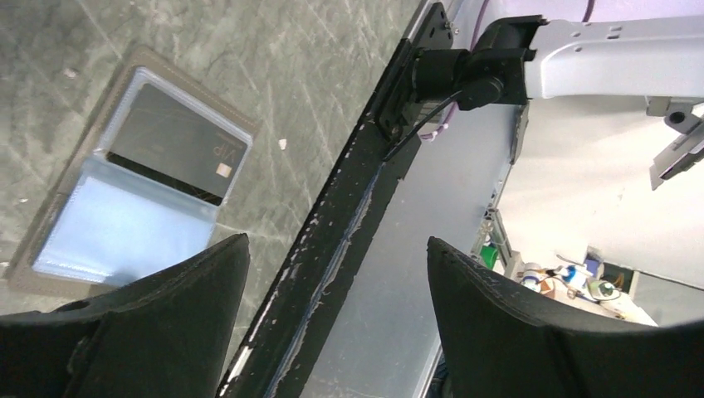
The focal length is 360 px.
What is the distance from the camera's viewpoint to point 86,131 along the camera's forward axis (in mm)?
211

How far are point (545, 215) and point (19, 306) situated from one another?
201.0cm

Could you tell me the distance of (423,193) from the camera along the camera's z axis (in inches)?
21.97

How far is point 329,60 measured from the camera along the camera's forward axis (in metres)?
0.350

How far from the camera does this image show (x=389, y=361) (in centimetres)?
59.2

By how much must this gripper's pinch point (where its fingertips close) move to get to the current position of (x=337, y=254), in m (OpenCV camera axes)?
(-0.010, 0.044, 0.269)

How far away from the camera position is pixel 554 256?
2.241m

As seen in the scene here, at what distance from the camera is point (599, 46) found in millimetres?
312

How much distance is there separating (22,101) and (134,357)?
0.632 feet

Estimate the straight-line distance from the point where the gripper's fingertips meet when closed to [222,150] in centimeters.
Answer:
15.9

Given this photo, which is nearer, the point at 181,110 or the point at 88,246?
the point at 88,246

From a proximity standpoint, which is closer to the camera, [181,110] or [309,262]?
[181,110]

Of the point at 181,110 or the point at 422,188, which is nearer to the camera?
the point at 181,110

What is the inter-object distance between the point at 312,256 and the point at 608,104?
978 mm

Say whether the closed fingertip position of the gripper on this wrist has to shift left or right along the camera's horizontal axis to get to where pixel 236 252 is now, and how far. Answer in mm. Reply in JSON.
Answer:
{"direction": "left", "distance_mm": 37}

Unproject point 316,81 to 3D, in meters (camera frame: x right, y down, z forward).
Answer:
(-0.033, -0.114, 0.342)

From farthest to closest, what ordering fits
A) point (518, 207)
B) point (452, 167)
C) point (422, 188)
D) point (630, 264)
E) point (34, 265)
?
point (630, 264) → point (518, 207) → point (452, 167) → point (422, 188) → point (34, 265)

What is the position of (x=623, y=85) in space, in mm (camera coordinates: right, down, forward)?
(244, -104, 318)

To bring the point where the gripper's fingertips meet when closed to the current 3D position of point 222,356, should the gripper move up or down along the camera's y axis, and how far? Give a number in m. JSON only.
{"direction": "down", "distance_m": 0.036}

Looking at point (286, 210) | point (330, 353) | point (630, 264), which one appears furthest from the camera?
point (630, 264)

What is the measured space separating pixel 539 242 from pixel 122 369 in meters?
2.481

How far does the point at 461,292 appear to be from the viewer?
0.103 m

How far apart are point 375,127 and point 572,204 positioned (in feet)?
5.015

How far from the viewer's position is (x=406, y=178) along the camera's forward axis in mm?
508

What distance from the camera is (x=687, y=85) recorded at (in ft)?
0.962

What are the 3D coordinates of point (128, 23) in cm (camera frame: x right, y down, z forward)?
(-13.5, -10.8, 21.5)

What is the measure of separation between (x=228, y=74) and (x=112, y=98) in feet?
0.277
